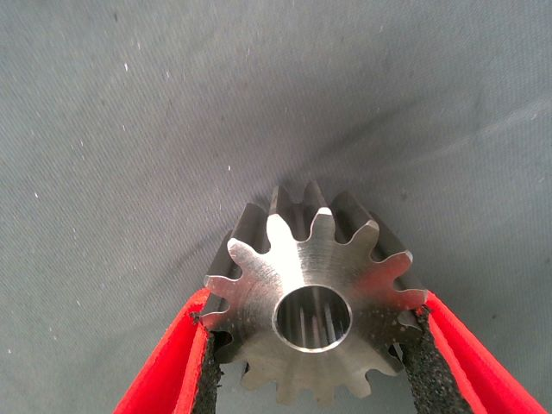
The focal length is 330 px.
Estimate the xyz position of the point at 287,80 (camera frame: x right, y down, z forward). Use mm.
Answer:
(2, -35, 96)

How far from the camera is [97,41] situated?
0.092 metres

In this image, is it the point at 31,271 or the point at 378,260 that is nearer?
the point at 378,260

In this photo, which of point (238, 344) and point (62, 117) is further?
point (62, 117)

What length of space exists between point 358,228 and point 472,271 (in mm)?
78

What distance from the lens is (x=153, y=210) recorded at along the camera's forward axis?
0.367 ft

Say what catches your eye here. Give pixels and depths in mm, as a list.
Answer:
- larger gear (285, 267): 69 mm

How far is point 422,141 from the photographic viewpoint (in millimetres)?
104

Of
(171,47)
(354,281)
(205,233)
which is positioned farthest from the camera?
(205,233)

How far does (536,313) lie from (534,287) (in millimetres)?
12

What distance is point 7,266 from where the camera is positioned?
0.121 metres

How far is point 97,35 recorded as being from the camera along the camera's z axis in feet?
0.299

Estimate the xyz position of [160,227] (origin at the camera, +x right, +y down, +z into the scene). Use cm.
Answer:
(-4.2, 0.9, 11.4)

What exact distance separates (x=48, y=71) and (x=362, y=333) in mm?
110

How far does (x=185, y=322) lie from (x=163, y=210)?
1.95 inches

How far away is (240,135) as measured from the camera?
103 millimetres

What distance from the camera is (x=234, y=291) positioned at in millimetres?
70

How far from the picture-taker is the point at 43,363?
14.0 cm
